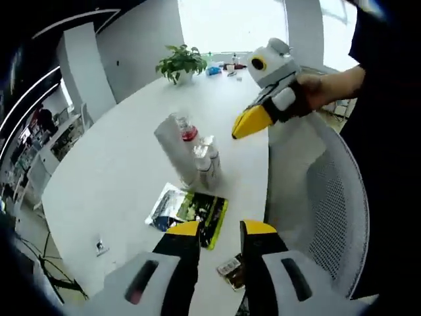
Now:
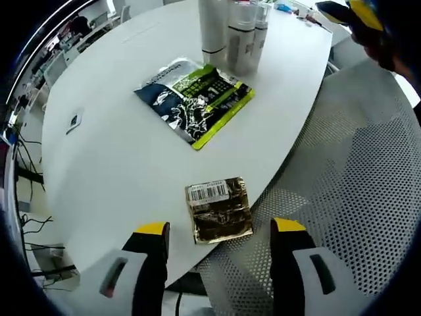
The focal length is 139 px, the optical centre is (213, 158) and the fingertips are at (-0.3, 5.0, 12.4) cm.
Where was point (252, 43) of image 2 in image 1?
[213, 169]
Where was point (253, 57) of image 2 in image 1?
[217, 174]
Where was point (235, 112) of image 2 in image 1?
[222, 219]
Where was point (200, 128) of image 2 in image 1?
[207, 236]
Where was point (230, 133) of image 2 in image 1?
[225, 232]
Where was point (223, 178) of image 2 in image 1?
[233, 256]
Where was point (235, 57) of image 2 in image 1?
[206, 182]
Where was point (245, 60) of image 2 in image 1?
[213, 179]
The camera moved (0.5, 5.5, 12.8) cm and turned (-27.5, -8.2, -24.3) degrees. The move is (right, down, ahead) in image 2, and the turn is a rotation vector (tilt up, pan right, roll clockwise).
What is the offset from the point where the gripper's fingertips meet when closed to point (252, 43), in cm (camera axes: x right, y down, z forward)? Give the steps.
In image 1: (213, 169)
Lens distortion: too large to triangulate
Depth ≈ 13.6 cm
Right of the camera ≈ 5.5 cm
Down from the camera ≈ -15.7 cm
From the fingertips = (right, down, depth) − fingertips = (5.5, -15.7, 13.6) − (-0.3, 5.0, 12.4) = (5.8, -20.7, 1.2) cm
If I closed now, would that point be between the fingertips? no
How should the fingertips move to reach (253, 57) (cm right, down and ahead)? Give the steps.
In image 1: (217, 174)
Lens distortion: too large to triangulate
Depth ≈ 16.5 cm
Right of the camera ≈ 6.2 cm
Down from the camera ≈ -15.3 cm
From the fingertips = (right, down, depth) − fingertips = (6.2, -15.3, 16.5) − (-0.3, 5.0, 12.4) = (6.5, -20.3, 4.1) cm
If I closed now, would that point be between the fingertips? no
